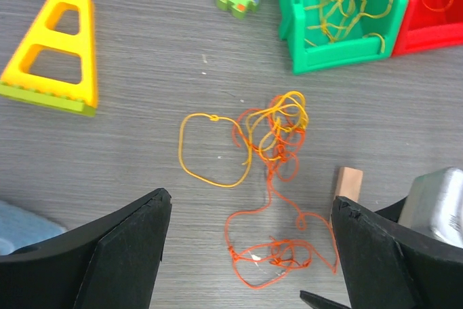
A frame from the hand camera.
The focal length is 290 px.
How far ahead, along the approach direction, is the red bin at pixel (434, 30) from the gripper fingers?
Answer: 10.0 inches more.
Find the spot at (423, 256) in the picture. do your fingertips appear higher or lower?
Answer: In the picture, the fingertips appear higher than the spot at (423, 256).
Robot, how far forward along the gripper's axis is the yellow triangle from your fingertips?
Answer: Something like 8.8 inches.
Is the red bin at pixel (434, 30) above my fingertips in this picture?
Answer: Yes.
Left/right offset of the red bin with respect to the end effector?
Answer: 8.4 inches to the right.
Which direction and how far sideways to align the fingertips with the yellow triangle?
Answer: It's 8.9 inches to the left.
